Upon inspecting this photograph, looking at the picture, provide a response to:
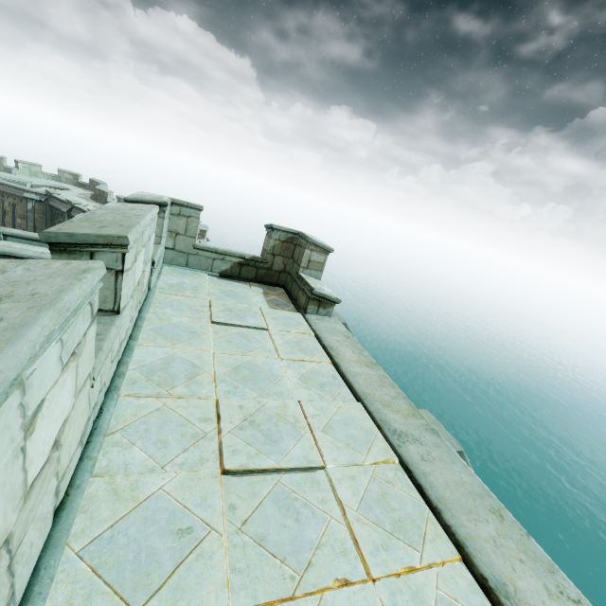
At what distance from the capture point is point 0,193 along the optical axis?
92.8 ft

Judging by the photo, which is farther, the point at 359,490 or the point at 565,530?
the point at 565,530

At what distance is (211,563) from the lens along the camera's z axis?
5.89 feet

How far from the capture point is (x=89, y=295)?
177 cm

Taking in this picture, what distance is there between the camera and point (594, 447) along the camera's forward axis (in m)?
64.6

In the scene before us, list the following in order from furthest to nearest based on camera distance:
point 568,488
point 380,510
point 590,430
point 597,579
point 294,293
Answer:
point 590,430
point 568,488
point 597,579
point 294,293
point 380,510

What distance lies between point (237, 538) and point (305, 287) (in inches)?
181

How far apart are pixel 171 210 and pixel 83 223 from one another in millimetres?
3346

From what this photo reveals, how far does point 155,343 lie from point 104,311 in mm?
920

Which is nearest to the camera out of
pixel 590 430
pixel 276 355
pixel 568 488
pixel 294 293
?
pixel 276 355

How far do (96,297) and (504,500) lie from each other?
5361 centimetres

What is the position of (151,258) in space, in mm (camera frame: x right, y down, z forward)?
(-2358, -687, 4730)

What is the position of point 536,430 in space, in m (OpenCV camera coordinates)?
(51.18, 27.92, 66.44)

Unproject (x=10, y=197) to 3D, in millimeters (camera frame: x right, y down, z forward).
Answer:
(-27340, -9881, 28359)

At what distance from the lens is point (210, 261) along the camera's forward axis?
6605 millimetres

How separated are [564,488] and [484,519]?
64.5 meters

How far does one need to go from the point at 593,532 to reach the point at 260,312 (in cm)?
6165

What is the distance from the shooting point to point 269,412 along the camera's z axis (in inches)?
123

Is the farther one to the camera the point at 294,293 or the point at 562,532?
the point at 562,532

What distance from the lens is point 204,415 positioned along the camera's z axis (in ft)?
9.43

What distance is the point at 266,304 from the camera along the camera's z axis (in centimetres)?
604

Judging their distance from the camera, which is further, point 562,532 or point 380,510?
point 562,532

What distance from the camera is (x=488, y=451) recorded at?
47.2 metres
